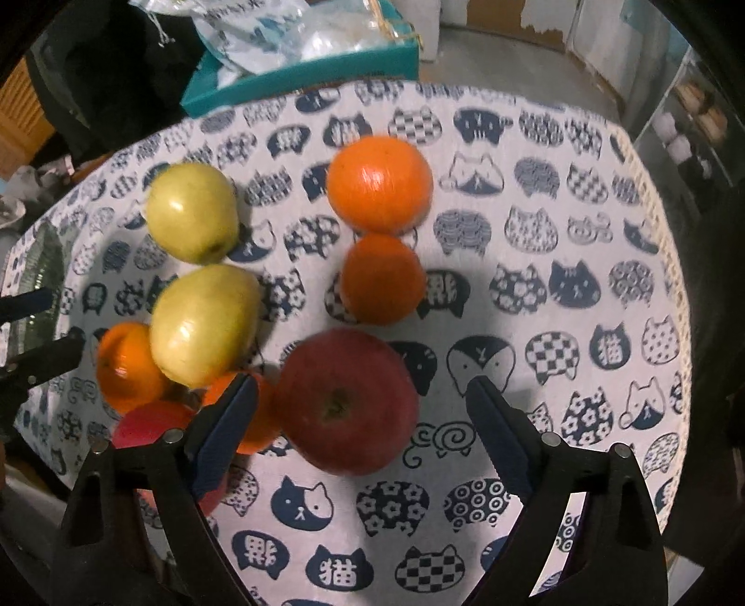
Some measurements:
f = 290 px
Is the smaller orange seen at (x=384, y=276) small enough across to fit a 60 millimeters opening? Yes or no?
Yes.

how far the smaller orange seen at (x=384, y=276) from the large orange seen at (x=378, y=182)
(in millimetres) Tell me briefly.
Roughly 51 millimeters in a straight line.

The dark red apple seen at (x=345, y=394) or the cat-print cloth seen at (x=552, y=295), which one's closer? Tell me briefly.
The closer one is the dark red apple.

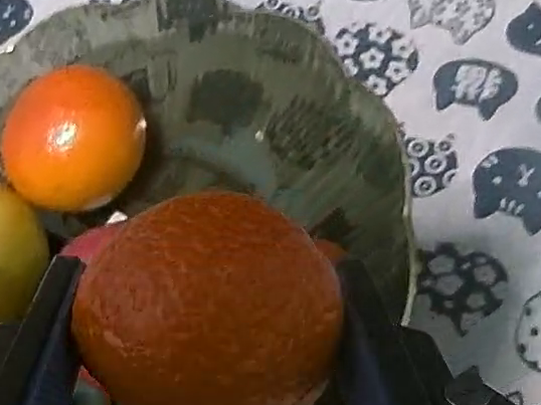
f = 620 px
Is the orange seen at (x=73, y=130) small enough across to fit a 100 millimeters opening? Yes or no?
Yes.

how far the orange seen at (x=73, y=130) from the mottled green bowl seen at (x=252, y=103)
(in millimetres) Tell me briefly.
Roughly 90 millimeters in a straight line.

The orange seen at (x=73, y=130) or the mottled green bowl seen at (x=252, y=103), which one's closer? Tell me briefly.
The closer one is the orange.

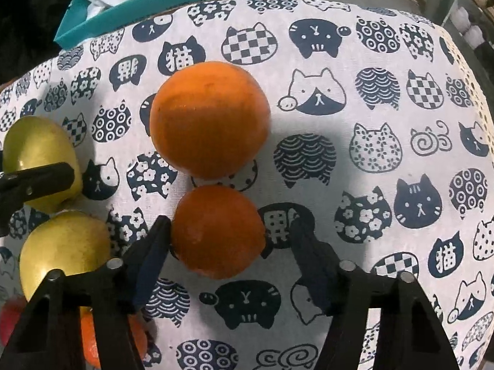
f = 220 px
Is the small orange seen at (x=219, y=230) small enough across to fit a 100 millimeters opening? Yes or no?
Yes.

how far the small orange seen at (x=219, y=230) from the larger orange seen at (x=211, y=111)
(in millimetres) Tell me briefly.
Roughly 52 millimeters in a straight line.

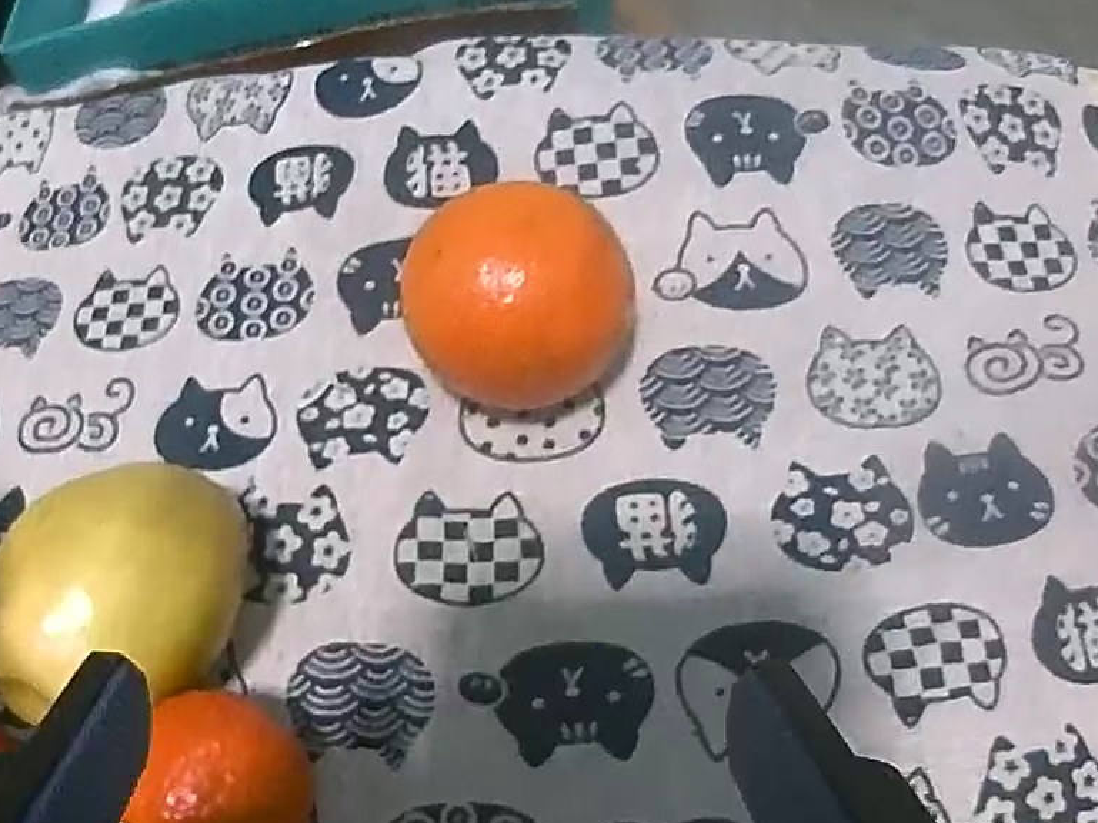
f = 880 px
how far the yellow pear seen at (x=127, y=558) from the orange seen at (x=516, y=281)
(in millimetres) Tell me briefly.
Roughly 116 millimeters in a straight line.

